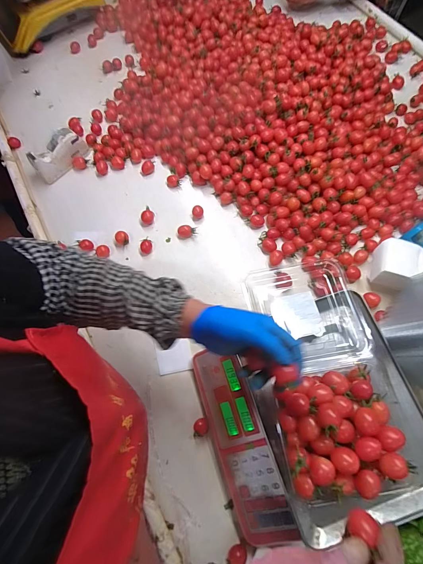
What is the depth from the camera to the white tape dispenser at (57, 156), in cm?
74.5
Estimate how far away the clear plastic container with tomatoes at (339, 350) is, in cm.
46.5
